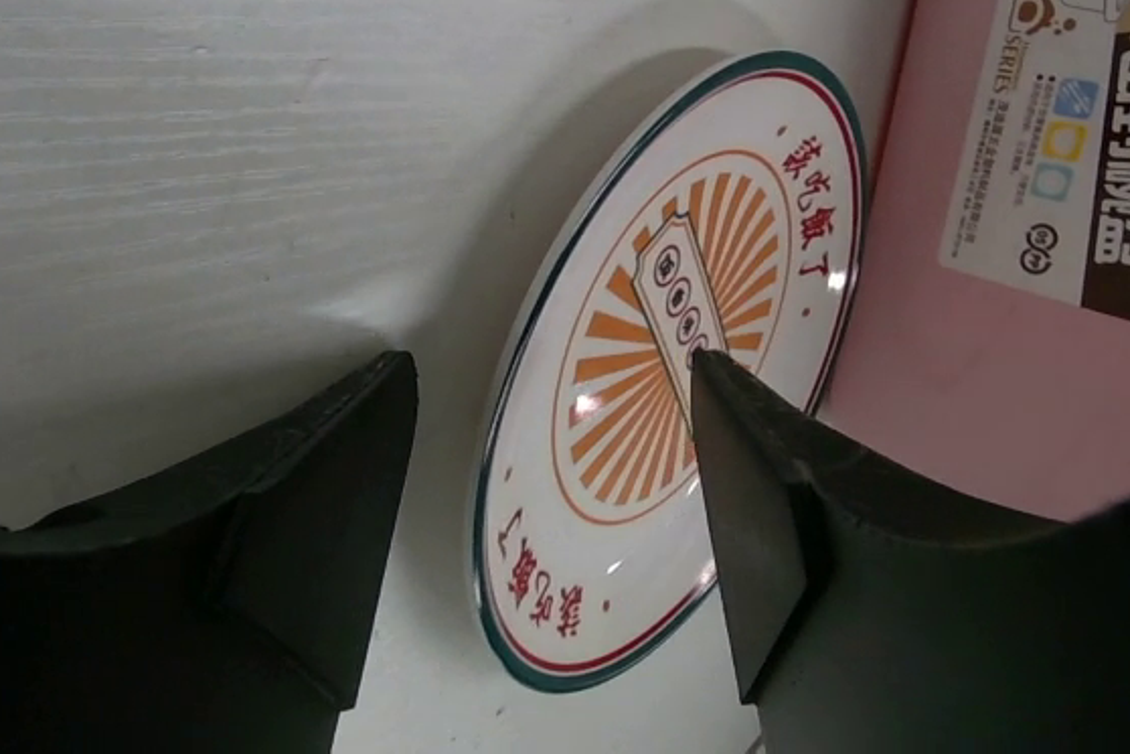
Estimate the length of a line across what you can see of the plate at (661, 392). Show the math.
Real span ≈ 16.6 cm
Edge pixels: (498, 654), (826, 74)
Apparent span = √((826 − 498)² + (654 − 74)²) = 666 px
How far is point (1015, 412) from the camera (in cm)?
28.0
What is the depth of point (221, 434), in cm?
12.5
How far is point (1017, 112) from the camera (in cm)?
25.7
